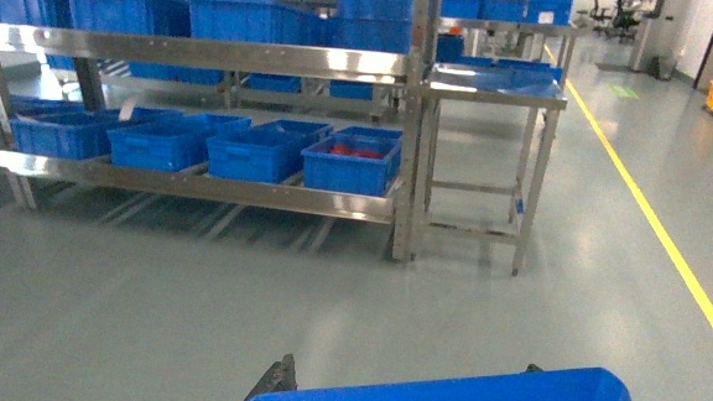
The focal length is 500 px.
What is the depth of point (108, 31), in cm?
192.4
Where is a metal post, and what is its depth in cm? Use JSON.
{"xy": [553, 114], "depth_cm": 186.9}
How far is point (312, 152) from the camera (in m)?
2.031
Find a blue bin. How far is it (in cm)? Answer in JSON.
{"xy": [333, 172], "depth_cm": 205.4}
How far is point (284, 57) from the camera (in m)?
1.808
